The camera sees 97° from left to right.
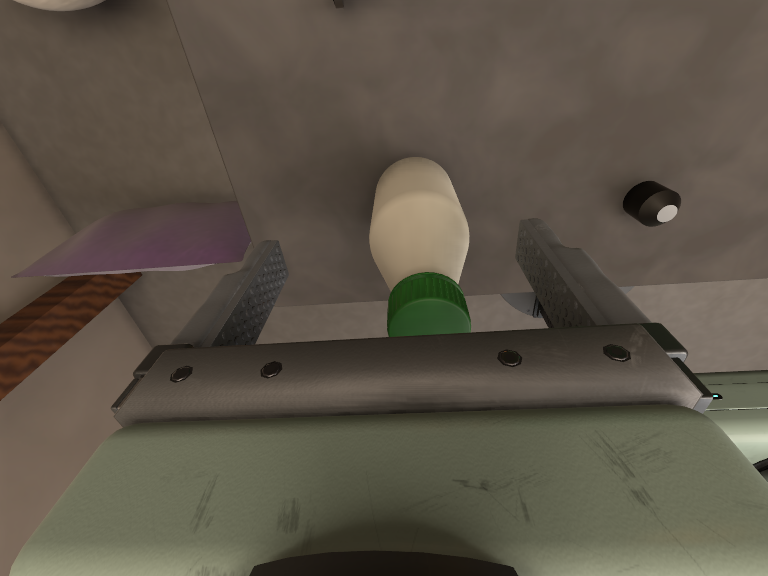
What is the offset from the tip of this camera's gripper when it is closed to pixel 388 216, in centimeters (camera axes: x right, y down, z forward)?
(-0.4, -1.7, 1.0)

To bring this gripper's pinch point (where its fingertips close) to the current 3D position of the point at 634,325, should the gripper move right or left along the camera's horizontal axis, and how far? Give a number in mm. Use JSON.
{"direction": "right", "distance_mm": 48}

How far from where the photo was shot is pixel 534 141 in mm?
229

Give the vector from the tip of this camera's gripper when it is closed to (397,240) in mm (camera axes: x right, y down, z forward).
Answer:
(0, -3, -4)

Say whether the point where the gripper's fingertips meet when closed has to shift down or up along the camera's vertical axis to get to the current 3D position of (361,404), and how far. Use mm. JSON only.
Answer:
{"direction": "down", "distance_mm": 41}

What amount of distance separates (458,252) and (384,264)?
3.5 cm

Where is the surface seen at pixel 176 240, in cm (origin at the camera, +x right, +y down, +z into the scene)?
(-46.7, -10.7, 76.9)

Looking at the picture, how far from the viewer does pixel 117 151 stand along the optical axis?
1.004 m

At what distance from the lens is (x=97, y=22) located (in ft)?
2.724

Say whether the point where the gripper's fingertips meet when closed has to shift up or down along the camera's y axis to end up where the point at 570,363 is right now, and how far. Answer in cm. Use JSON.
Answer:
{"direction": "down", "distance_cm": 3.4}

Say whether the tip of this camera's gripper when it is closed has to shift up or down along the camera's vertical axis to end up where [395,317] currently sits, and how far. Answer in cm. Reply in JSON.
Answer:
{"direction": "down", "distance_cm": 3.0}

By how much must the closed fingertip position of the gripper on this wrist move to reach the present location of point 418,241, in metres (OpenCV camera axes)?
(0.009, -0.002, -0.010)

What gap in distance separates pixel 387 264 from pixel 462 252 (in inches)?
1.48

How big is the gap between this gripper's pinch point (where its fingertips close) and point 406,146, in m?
0.106

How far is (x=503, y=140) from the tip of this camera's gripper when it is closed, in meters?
0.128

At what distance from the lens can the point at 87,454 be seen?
1.159 metres

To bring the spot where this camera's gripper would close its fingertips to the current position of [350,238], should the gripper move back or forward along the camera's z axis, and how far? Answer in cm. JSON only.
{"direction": "forward", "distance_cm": 11.2}

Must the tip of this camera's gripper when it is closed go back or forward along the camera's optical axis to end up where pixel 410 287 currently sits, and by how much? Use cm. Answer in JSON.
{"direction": "back", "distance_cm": 3.3}

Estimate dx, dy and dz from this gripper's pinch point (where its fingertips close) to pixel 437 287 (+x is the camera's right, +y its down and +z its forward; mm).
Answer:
(14, 19, -36)

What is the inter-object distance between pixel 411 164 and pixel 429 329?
0.428 feet
